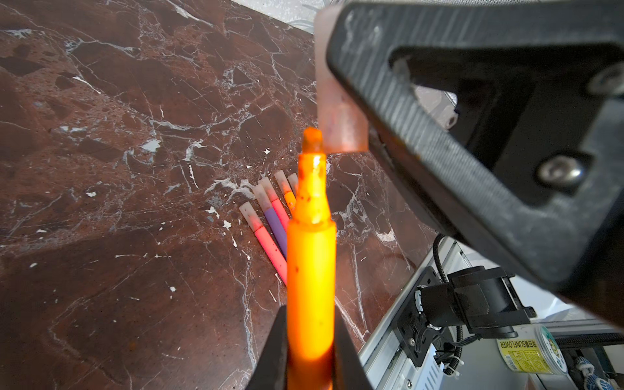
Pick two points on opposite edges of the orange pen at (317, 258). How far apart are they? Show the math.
Actual span ~ 1.4 cm
Edges: (287, 258), (335, 259)
Span in pixels = sqrt((335 - 287)**2 + (259 - 258)**2) = 48 px
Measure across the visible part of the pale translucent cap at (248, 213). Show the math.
Actual span ~ 3.5 cm
Edges: (243, 204), (258, 228)
Span in pixels = sqrt((258 - 243)**2 + (228 - 204)**2) = 28 px
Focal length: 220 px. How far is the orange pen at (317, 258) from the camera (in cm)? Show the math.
Depth = focal length * actual span / span in pixels = 220 * 1.4 / 48 = 6.4 cm
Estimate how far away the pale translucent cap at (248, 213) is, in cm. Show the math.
Depth = focal length * actual span / span in pixels = 220 * 3.5 / 28 = 27.5 cm
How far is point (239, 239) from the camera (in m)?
0.271
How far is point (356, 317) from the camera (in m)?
0.319
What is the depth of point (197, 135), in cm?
30.3
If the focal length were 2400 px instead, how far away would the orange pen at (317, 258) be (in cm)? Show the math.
Depth = focal length * actual span / span in pixels = 2400 * 1.4 / 48 = 70.0 cm
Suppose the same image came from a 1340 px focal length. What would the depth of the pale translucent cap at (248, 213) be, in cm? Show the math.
Depth = focal length * actual span / span in pixels = 1340 * 3.5 / 28 = 167.5 cm
